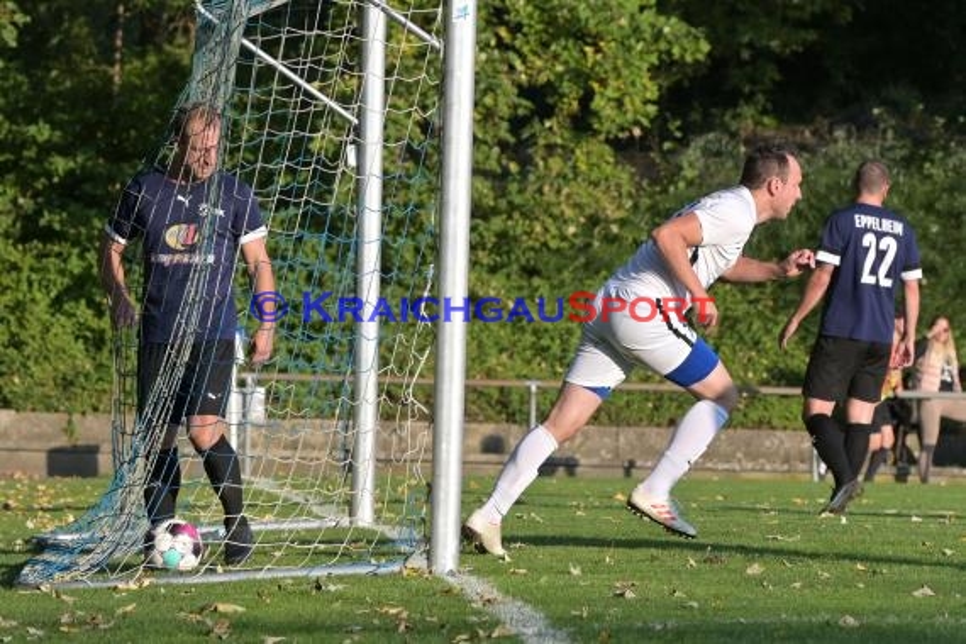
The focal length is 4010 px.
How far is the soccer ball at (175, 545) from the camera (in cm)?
1659.4
